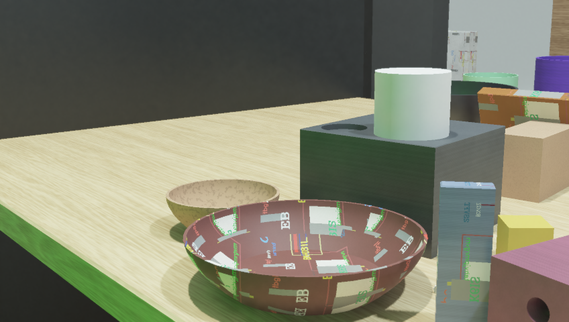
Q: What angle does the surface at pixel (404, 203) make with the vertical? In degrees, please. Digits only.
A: 0
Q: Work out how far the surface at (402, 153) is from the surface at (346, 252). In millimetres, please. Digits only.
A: 76
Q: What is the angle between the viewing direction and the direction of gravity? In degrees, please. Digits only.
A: 78
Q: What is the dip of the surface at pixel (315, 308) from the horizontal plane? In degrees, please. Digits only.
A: 44
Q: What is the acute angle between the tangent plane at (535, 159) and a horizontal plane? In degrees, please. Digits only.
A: 90
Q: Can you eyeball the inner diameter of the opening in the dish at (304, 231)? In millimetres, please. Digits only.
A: 141
